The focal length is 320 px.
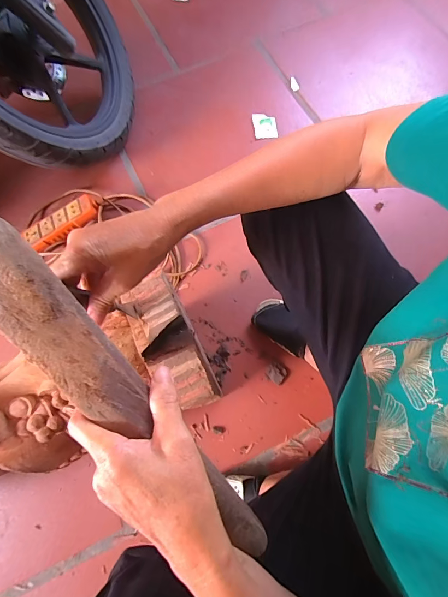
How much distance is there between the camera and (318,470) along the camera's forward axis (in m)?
0.441

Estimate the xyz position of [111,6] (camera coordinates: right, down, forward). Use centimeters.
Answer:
(-37.6, -97.2, 105.9)

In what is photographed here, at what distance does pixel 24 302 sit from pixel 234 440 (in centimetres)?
52.4

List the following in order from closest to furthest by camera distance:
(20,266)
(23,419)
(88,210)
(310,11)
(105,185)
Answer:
(20,266) → (23,419) → (88,210) → (105,185) → (310,11)

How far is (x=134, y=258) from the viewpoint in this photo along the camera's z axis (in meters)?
0.280

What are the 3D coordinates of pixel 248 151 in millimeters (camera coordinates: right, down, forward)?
(68, -404, 872)

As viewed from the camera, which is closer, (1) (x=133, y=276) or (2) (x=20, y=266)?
(2) (x=20, y=266)

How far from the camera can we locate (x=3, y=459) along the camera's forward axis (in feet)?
1.371

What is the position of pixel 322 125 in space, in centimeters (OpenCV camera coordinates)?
(9.6, -17.0, 31.1)

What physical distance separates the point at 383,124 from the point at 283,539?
18.15 inches

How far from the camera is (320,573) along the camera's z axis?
36.0cm

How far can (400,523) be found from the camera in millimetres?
239

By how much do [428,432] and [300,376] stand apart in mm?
402

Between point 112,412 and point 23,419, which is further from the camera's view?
point 23,419

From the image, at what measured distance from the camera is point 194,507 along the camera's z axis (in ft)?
0.679

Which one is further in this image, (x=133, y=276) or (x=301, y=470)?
(x=301, y=470)

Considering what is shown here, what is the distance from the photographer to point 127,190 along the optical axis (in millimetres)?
820

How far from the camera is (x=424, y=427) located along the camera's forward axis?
0.267 metres

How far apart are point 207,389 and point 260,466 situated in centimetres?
32.9

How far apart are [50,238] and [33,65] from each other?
1.212ft

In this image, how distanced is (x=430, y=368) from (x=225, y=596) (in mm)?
223

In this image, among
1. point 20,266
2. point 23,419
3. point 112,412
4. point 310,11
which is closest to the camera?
point 20,266

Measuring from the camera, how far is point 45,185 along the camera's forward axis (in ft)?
2.649
